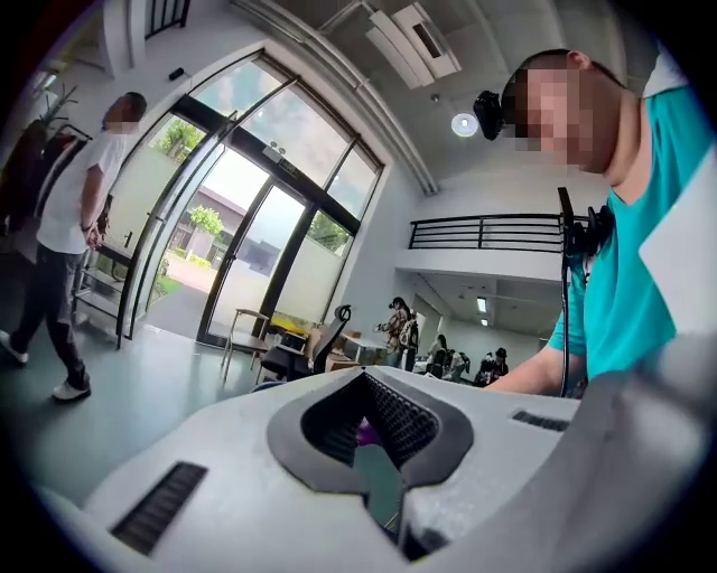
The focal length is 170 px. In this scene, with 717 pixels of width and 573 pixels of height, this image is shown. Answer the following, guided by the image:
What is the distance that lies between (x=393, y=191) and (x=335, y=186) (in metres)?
1.416

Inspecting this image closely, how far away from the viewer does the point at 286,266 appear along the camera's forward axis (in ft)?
7.836

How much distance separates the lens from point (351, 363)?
6.952ft

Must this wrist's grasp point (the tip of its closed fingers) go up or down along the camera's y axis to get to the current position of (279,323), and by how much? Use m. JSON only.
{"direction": "down", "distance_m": 0.572}

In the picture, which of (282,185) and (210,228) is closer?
(210,228)

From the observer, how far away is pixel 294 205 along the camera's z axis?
2.413m

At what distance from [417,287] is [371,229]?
2292 mm

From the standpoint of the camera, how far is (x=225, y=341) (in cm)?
191.3

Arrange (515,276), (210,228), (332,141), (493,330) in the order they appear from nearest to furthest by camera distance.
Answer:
(210,228)
(515,276)
(332,141)
(493,330)

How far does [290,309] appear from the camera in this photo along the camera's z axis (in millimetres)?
2587

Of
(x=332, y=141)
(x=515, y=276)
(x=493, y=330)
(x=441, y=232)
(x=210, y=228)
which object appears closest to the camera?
(x=210, y=228)

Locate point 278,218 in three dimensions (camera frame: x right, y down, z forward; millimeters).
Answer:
(-1216, -976, 2279)

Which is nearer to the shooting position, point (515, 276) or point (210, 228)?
point (210, 228)

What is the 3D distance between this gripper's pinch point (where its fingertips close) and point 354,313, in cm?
304.3

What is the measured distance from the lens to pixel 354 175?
3.194m

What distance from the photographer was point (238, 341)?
1454 millimetres

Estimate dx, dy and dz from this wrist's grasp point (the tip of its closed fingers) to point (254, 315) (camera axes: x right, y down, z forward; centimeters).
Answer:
(-127.3, 31.5, 171.6)

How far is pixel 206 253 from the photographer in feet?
5.643

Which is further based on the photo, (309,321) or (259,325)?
(309,321)

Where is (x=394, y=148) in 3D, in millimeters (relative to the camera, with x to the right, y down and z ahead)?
(799, -3179, 3284)

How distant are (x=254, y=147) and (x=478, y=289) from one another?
5.376m

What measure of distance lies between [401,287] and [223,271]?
3541 millimetres

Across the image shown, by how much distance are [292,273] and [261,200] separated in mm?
1181

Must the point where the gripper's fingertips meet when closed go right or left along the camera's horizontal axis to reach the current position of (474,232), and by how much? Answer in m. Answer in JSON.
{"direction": "right", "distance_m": 2.308}

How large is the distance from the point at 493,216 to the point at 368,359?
12.471 feet

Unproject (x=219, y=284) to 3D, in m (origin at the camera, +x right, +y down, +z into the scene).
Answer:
(-1.823, 0.005, 1.817)

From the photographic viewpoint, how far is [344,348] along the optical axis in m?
2.500
